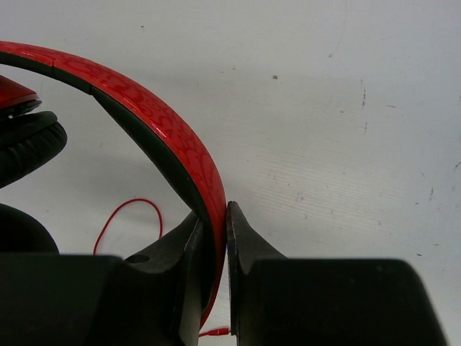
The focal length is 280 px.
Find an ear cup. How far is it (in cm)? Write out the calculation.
Location: (32, 138)
Edges: (12, 119), (37, 168)
Apparent size = sqrt((37 - 12)^2 + (168 - 119)^2) = 55 px
Physical size ≈ 2.3 cm
Depth = focal length * physical size / apparent size = 280 * 2.3 / 55 = 11.7 cm
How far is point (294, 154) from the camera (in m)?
0.347
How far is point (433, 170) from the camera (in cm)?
31.9
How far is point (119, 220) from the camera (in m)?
0.373
